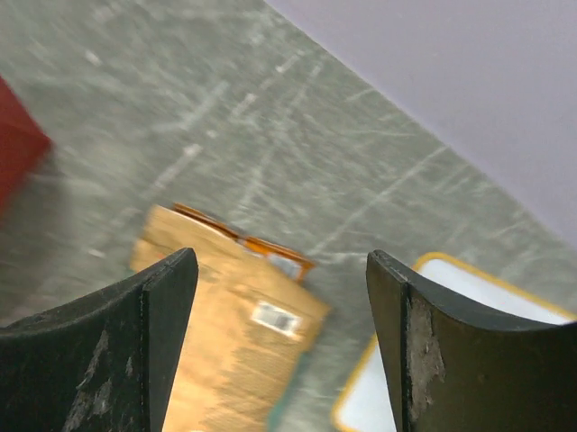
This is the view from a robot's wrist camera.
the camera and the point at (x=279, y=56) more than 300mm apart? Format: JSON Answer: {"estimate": true}
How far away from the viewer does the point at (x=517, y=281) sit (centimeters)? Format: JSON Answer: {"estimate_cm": 52.7}
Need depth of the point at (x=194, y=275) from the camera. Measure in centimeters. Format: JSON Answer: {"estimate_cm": 14.6}
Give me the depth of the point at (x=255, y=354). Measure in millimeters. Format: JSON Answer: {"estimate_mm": 345}
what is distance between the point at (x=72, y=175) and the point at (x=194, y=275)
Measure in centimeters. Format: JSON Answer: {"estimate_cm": 33.7}
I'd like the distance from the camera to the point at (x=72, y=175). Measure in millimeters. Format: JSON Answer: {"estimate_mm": 400}
